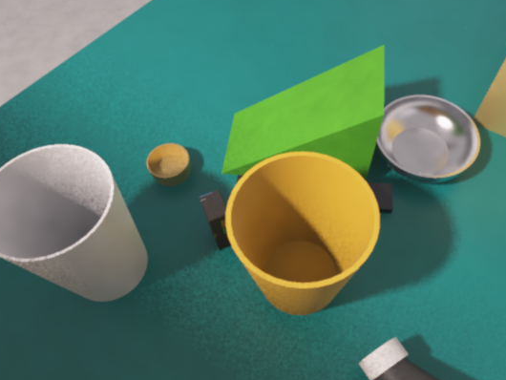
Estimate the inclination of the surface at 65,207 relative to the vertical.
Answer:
Approximately 5 degrees.
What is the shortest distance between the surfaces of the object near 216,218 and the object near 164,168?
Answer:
Approximately 0.050 m.
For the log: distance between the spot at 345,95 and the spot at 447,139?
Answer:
Approximately 0.123 m.
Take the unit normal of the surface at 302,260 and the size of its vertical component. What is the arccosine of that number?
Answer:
Approximately 0 degrees.
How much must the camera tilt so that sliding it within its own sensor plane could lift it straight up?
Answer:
Approximately 58 degrees.
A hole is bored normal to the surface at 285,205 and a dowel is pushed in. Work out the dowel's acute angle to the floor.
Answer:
Approximately 8 degrees.
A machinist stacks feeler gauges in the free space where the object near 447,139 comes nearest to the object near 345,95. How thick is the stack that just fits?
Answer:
Approximately 0.004 m.
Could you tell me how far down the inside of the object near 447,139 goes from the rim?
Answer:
Approximately 0.023 m.
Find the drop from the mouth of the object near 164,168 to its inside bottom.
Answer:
Approximately 0.013 m.
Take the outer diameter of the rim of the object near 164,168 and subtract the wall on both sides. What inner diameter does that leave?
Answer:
Approximately 0.033 m.
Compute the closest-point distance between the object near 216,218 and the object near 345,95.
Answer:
Approximately 0.046 m.
